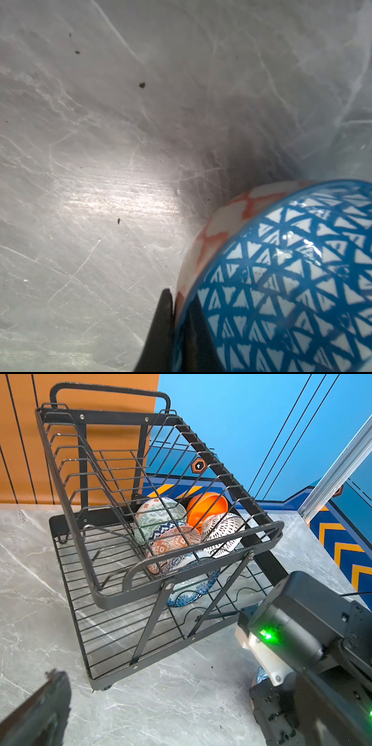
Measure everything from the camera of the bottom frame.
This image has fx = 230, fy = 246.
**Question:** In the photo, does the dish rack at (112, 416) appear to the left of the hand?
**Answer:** Yes.

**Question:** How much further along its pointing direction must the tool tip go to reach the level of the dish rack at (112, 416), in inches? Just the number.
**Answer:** 12.7

